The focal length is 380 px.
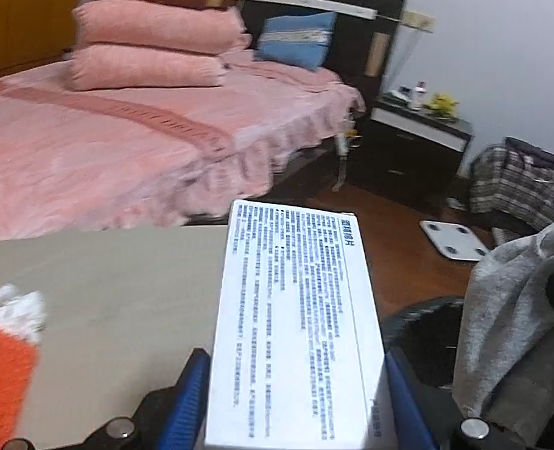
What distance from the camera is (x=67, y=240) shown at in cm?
39.8

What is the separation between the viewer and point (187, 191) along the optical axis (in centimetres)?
86.0

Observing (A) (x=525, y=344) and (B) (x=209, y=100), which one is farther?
(B) (x=209, y=100)

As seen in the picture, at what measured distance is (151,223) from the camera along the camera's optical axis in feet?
2.486

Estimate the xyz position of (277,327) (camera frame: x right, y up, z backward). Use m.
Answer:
(0.000, -0.031, -0.111)

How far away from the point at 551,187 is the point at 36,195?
6.628 ft

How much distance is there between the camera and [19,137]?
77.9cm

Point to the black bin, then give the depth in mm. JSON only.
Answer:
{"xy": [417, 318], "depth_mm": 353}

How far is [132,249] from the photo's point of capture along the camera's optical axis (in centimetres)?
40.3

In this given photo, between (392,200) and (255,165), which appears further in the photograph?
(392,200)

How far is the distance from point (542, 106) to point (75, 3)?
12.384 ft

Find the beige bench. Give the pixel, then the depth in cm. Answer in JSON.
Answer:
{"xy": [101, 281], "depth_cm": 35.1}

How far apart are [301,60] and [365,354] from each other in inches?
74.90

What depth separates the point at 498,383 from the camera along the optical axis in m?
0.134

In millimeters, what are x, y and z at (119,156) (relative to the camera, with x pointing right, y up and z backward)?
(-336, 152, -745)

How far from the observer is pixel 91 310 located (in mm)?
316

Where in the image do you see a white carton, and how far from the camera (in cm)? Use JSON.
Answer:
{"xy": [296, 336], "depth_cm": 10.9}

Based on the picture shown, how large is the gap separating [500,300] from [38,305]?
0.343 m

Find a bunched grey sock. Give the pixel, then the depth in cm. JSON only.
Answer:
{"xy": [521, 330], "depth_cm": 13.0}

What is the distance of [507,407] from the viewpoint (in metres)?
0.128

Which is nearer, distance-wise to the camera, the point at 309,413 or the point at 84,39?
the point at 309,413
